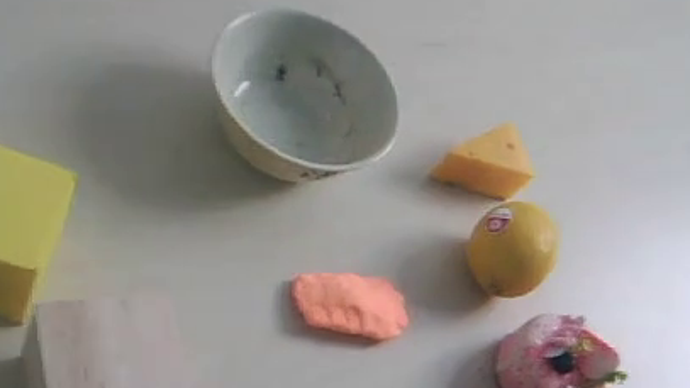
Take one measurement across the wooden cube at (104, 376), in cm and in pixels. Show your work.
True size ≈ 7.2 cm
Opposite edges: (28, 387), (186, 366)
Size in the image = sqrt((186 - 28)^2 + (387 - 366)^2) = 159 px
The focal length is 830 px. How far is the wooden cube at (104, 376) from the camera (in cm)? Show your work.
Distance = focal length * true size / size in the image = 830 * 7.2 / 159 = 37.6 cm
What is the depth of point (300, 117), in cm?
56.4
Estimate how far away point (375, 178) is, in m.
0.579
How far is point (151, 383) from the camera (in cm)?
38.1
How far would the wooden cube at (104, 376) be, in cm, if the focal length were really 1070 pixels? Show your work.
Distance = focal length * true size / size in the image = 1070 * 7.2 / 159 = 48.5 cm
